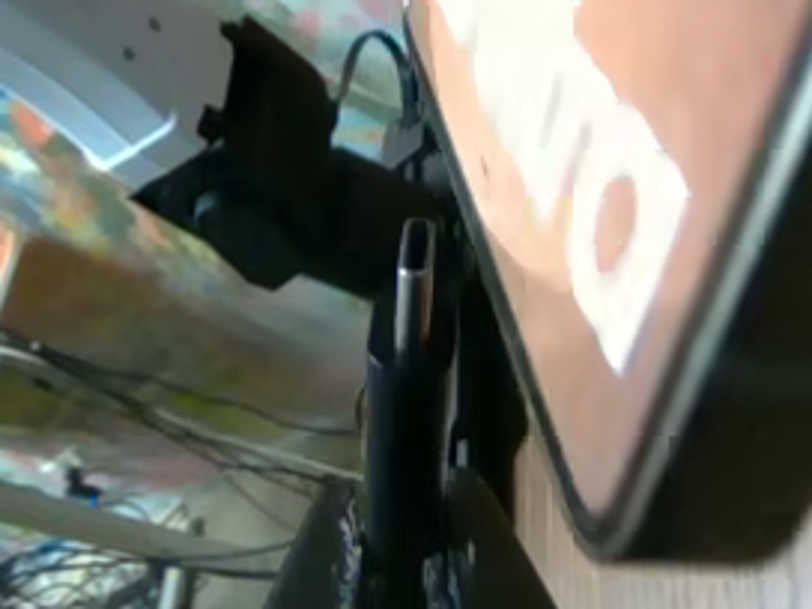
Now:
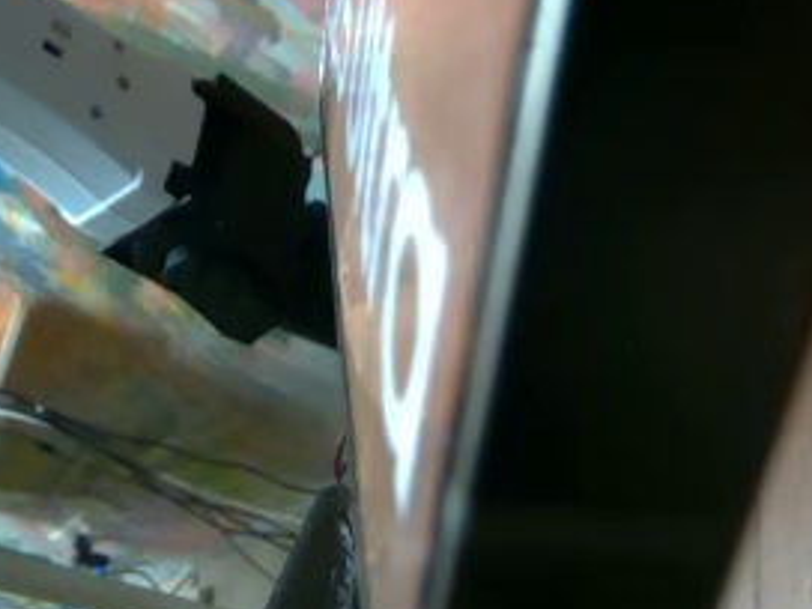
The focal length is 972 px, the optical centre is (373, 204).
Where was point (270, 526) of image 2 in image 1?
[260, 460]
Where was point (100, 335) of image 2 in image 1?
[94, 273]
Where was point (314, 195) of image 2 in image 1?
[340, 141]
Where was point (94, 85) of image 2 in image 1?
[125, 25]
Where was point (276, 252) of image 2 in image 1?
[302, 198]
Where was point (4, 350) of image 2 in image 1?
out of view
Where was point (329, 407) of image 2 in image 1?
[322, 345]
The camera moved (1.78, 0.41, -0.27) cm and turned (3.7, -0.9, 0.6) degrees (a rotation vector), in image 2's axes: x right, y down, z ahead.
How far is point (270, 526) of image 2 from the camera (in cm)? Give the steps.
Same point in image 1: (260, 460)
Lens distortion: small
Without the rotation = (260, 460) rotated by (-3.7, 0.9, -0.6) degrees = (276, 529)
Shift in x = 276 − 270 = 6 px, too small to triangulate
Estimated depth ≈ 211.3 cm
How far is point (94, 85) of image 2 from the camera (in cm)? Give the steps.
Same point in image 1: (125, 25)
Lens distortion: small
Without the rotation = (125, 25) rotated by (-3.7, 0.9, -0.6) degrees = (142, 92)
Shift in x = 142 − 94 = 48 px
Pixels from centre = 142 − 373 = -231 px
Depth = (focal length × move right − pixels from centre × move ahead) / shift = (972 × 1.78 − (-231) × (-0.27)) / 48 = (1730.16 − 62.37) / 48 = 1667.79 / 48 = 34.7 cm
